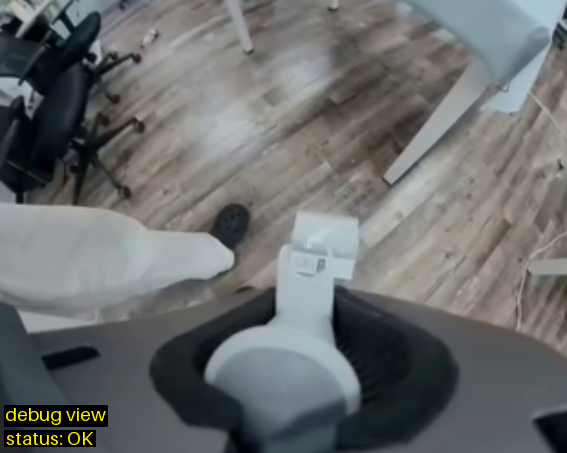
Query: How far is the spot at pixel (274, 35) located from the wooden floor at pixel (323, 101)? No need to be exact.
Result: roughly 62 centimetres
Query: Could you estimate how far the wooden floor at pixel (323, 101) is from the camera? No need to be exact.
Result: roughly 88 centimetres
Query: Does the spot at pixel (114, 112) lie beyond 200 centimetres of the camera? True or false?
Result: false
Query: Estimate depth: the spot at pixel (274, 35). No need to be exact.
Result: roughly 98 centimetres
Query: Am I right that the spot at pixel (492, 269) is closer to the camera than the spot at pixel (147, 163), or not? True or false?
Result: true
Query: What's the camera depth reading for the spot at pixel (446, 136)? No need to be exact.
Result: roughly 77 centimetres
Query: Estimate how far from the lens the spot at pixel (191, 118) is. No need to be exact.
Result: roughly 99 centimetres
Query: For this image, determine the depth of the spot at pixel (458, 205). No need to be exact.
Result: roughly 74 centimetres
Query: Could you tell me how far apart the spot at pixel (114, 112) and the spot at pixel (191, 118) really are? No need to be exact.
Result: roughly 68 centimetres
